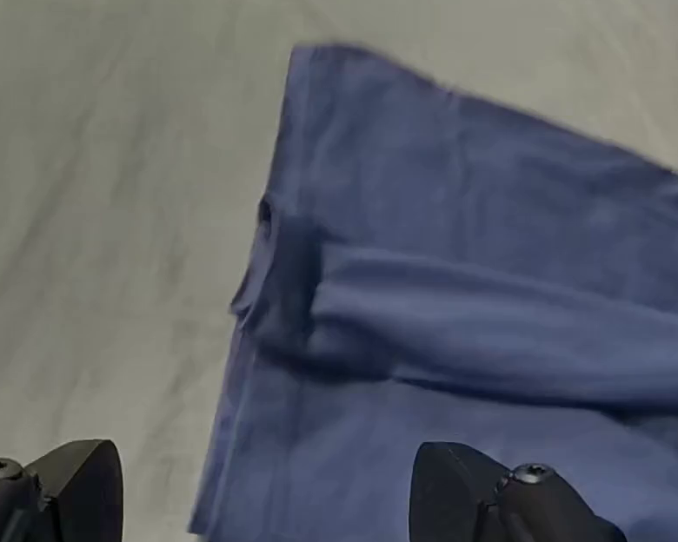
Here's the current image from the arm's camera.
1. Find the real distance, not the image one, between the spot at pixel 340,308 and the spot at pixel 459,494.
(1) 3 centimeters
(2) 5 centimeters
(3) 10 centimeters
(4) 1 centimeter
3
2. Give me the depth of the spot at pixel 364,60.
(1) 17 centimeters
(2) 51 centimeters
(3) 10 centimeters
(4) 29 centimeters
4
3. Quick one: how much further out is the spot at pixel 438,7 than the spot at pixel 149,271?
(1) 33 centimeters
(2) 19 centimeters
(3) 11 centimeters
2
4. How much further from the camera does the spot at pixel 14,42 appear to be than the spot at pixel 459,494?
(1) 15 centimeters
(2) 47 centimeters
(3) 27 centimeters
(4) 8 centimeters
1
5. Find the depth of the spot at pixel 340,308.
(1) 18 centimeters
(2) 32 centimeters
1
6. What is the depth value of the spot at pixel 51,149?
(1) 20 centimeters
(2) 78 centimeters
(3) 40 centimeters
1
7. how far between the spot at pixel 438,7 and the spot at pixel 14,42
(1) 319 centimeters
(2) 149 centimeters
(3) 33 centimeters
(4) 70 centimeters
3
